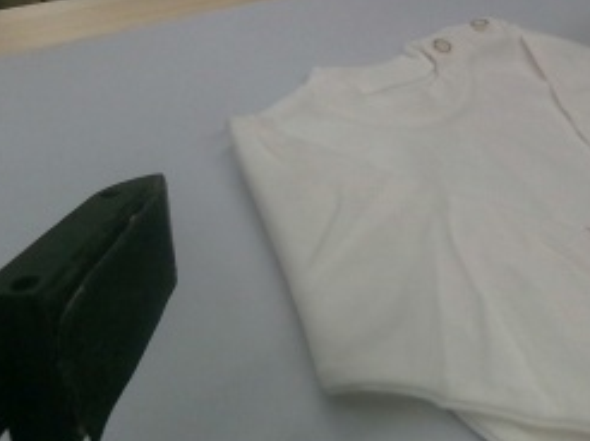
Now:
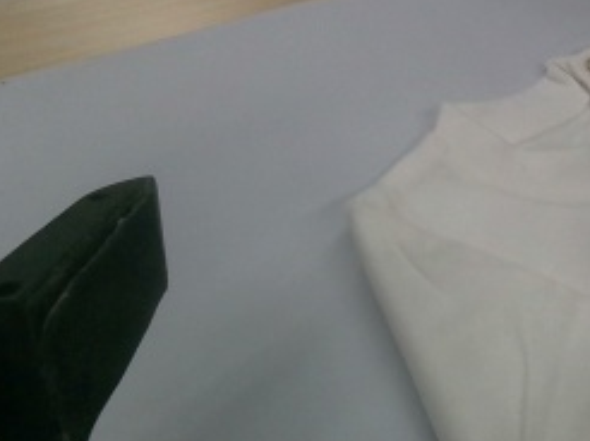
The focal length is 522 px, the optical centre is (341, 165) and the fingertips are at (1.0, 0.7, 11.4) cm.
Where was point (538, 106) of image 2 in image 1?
[391, 71]
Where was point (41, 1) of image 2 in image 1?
[16, 16]
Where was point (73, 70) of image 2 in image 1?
[39, 52]
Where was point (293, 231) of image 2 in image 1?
[191, 145]
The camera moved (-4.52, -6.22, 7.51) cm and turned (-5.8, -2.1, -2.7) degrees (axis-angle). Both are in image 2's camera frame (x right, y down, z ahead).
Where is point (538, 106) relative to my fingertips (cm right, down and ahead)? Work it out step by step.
Same point in image 1: (391, 71)
Lens distortion: small
Corrected for the turn = (391, 71) rotated by (5.8, 2.1, 2.7) degrees = (418, 18)
Parallax in x = 418 - 538 = -120 px
Pixels from centre = 418 - 341 = 77 px
Depth = (focal length * move right - pixels from centre * move ahead) / parallax = (522 * (-4.52) - 77 * 7.51) / (-120) = (-2359.44 - 578.27) / (-120) = -2937.71 / (-120) = 24.5 cm
Right of the camera = (x - centre x) * depth / focal length = (538 - 341) * 24.5 / 522 = 9.2 cm
Down from the camera = (y - centre y) * depth / focal length = (106 - 165) * 24.5 / 522 = -2.8 cm
From the fingertips = (right, down, depth) - fingertips = (9.2, -2.8, 24.5) - (1.0, 0.7, 11.4) = (8.2, -3.5, 13.1) cm
Between the fingers? no
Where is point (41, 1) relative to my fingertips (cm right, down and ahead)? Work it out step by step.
Same point in image 1: (16, 16)
Lens distortion: small
Corrected for the turn = (16, 16) rotated by (5.8, 2.1, 2.7) degrees = (40, -54)
Parallax in y = -54 - 1 = -55 px
Pixels from centre = -54 - 165 = -219 px
Depth = (focal length * move down - pixels from centre * move ahead) / parallax = (522 * (-6.22) - (-219) * 7.51) / (-55) = (-3246.84 - (-1644.69)) / (-55) = -1602.15 / (-55) = 29.1 cm
Right of the camera ~ -16.9 cm
Down from the camera ~ -9.2 cm
From the fingertips = (right, down, depth) - fingertips = (-16.9, -9.2, 29.1) - (1.0, 0.7, 11.4) = (-17.9, -9.9, 17.7) cm
Between the fingers? no
